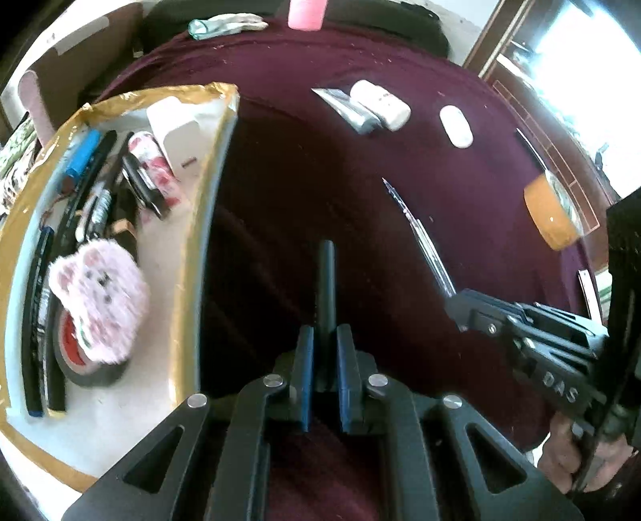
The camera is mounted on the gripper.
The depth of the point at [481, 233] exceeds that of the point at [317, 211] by 2.9 centimeters.
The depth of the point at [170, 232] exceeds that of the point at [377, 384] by 5.8 centimeters.
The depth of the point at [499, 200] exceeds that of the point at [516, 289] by 4.2 centimeters.
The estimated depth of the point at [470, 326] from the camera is 12.9 centimeters.
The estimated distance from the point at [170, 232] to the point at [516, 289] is 28.8 centimeters.
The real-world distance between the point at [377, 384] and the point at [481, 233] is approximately 19.0 centimeters.
